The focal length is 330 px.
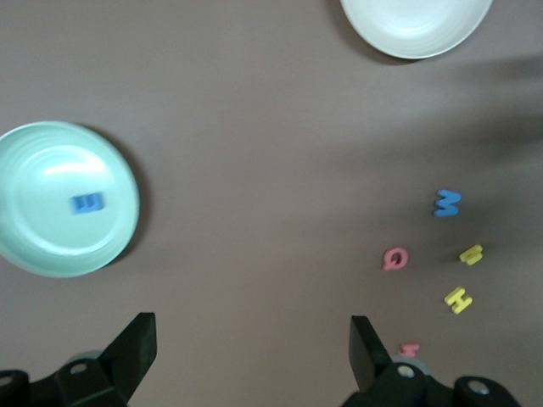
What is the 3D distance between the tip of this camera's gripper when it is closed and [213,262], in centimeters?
31.4

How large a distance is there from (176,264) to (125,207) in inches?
4.15

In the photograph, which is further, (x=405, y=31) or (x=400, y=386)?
(x=405, y=31)

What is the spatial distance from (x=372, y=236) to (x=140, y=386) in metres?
0.417

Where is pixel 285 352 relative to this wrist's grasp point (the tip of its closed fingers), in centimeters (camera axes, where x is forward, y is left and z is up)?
(33.9, -2.8, -16.1)

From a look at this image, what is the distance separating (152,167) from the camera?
43.8 cm

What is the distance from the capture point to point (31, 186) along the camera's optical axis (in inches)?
16.78

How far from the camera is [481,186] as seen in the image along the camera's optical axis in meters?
0.475

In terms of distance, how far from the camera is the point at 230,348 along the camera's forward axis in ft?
1.626

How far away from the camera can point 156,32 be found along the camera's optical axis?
1.341ft

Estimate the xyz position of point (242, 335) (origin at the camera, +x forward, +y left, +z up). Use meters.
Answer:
(0.493, 0.048, -0.193)

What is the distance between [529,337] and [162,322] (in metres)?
0.582

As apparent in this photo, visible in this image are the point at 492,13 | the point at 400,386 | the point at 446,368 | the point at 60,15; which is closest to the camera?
the point at 400,386

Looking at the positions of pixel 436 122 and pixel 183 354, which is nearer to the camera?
pixel 436 122

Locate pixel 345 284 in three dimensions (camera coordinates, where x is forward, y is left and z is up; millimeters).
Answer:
(489, -107, -115)

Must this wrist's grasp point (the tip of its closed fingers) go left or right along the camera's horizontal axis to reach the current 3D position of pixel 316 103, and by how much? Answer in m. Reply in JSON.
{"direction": "right", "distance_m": 0.067}

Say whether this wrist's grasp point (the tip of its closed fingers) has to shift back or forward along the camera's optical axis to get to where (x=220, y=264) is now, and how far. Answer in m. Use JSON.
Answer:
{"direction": "forward", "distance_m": 0.306}

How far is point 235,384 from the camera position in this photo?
1.667 ft

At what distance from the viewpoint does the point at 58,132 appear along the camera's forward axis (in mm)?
407

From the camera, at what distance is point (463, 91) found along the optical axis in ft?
1.470

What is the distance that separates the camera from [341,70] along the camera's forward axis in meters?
0.433

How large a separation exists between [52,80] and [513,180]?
64.5cm

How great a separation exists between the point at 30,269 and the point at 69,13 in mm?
327

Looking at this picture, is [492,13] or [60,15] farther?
[492,13]

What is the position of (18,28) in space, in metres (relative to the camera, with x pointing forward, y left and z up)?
(0.398, 0.311, 0.217)

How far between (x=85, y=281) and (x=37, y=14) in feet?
1.134

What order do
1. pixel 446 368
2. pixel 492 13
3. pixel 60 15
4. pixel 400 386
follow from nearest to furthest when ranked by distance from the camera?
pixel 400 386 → pixel 60 15 → pixel 492 13 → pixel 446 368
